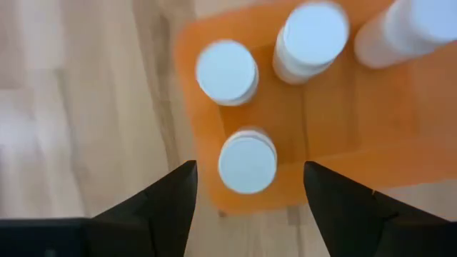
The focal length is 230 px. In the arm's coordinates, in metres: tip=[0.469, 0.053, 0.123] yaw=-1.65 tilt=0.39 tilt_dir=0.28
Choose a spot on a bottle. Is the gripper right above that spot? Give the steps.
Bottle: pixel (248, 158)
Going straight down, the gripper lands at: (254, 162)
Offset right in the picture ≈ -0.003 m
Offset up in the picture ≈ 0.003 m
Picture right, in the arm's axes = (cos(yaw), sin(yaw)) = (cos(-1.65), sin(-1.65)) = (-0.079, -0.997)
Picture up, in the arm's axes = (-sin(yaw), cos(yaw)) = (0.997, -0.079)
Move = offset right × picture right + offset up × picture up = -0.003 × (-0.079, -0.997) + 0.003 × (0.997, -0.079) = (0.003, 0.003) m
New position = tip + move = (0.469, 0.053) + (0.003, 0.003) = (0.472, 0.056) m
Distance to move = √(0.003² + 0.003²) = 0.004 m
Lined up (within 0.02 m)? 0.004 < 0.02, so yes
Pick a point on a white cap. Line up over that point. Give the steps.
White cap: pixel (226, 71)
Going straight down, the gripper lands at: (254, 162)
Offset right in the picture ≈ -0.016 m
Offset up in the picture ≈ 0.055 m
Picture right, in the arm's axes = (cos(yaw), sin(yaw)) = (cos(-1.65), sin(-1.65)) = (-0.079, -0.997)
Picture up, in the arm's axes = (-sin(yaw), cos(yaw)) = (0.997, -0.079)
Move = offset right × picture right + offset up × picture up = -0.016 × (-0.079, -0.997) + 0.055 × (0.997, -0.079) = (0.056, 0.012) m
New position = tip + move = (0.469, 0.053) + (0.056, 0.012) = (0.525, 0.065) m
Distance to move = √(0.056² + 0.012²) = 0.057 m
Lined up before the move (within 0.02 m)? 0.057 ≥ 0.02, so no
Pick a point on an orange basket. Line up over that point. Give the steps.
Orange basket: pixel (365, 121)
Going straight down, the gripper lands at: (254, 162)
Offset right in the picture ≈ 0.094 m
Offset up in the picture ≈ 0.029 m
Picture right, in the arm's axes = (cos(yaw), sin(yaw)) = (cos(-1.65), sin(-1.65)) = (-0.079, -0.997)
Picture up, in the arm's axes = (-sin(yaw), cos(yaw)) = (0.997, -0.079)
Move = offset right × picture right + offset up × picture up = 0.094 × (-0.079, -0.997) + 0.029 × (0.997, -0.079) = (0.021, -0.096) m
New position = tip + move = (0.469, 0.053) + (0.021, -0.096) = (0.490, -0.043) m
Distance to move = √(0.021² + (-0.096)²) = 0.098 m
Lined up before the move (within 0.02 m)? 0.098 ≥ 0.02, so no
